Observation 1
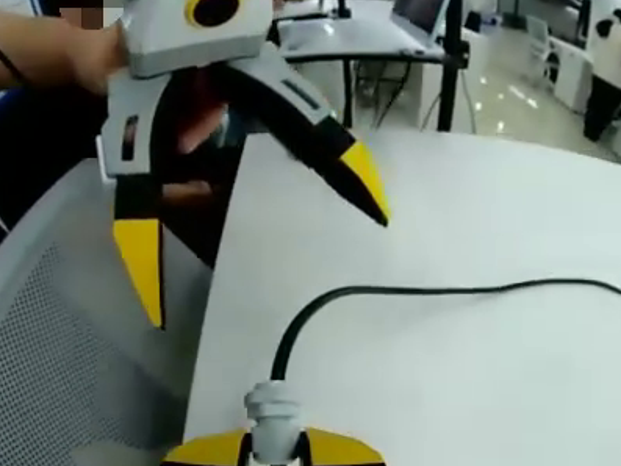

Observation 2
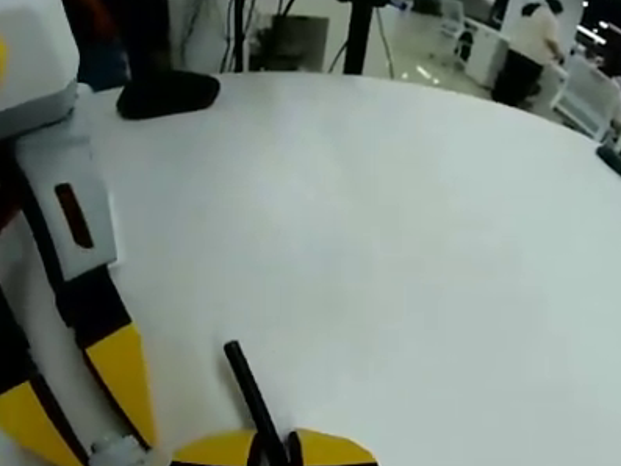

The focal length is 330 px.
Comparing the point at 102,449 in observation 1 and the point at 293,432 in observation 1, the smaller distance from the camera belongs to the point at 293,432 in observation 1.
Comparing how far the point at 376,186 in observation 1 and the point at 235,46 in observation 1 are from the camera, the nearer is the point at 235,46 in observation 1.
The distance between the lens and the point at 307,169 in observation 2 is 0.239 metres.
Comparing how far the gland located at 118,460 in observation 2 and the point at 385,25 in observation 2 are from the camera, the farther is the point at 385,25 in observation 2.
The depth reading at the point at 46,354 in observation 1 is 0.182 metres.
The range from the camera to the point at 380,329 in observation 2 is 0.158 metres.
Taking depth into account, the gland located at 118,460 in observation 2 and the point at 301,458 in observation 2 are 0.069 metres apart.
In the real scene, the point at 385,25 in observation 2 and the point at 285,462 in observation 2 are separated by 2.032 metres, point to point.
